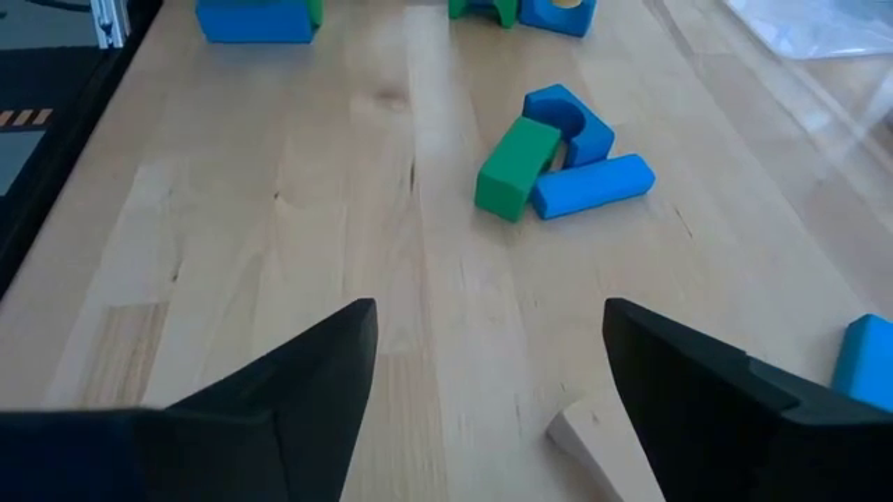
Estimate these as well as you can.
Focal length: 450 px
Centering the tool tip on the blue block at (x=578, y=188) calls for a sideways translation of sixty-nine millimetres to the right.
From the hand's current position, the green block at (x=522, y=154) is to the right.
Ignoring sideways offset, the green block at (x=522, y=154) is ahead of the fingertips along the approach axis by one hundred seventy-nine millimetres.
